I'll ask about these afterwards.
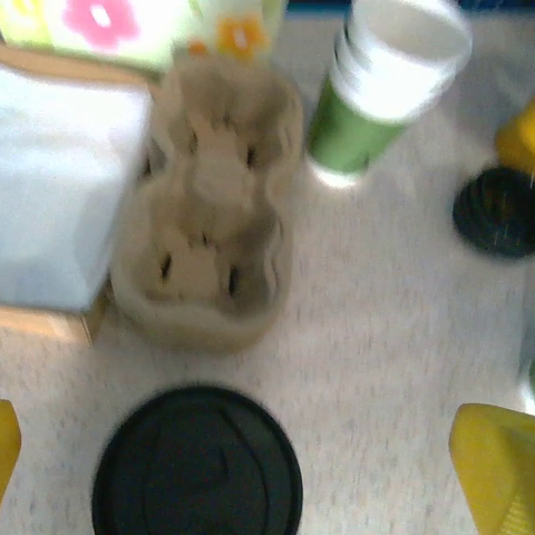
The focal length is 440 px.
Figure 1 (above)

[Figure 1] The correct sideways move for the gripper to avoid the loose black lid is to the left.
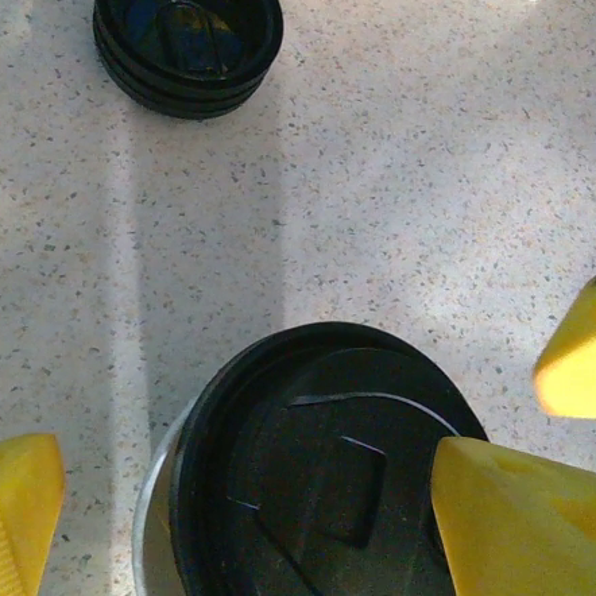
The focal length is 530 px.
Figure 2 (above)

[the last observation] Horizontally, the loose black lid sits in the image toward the left.
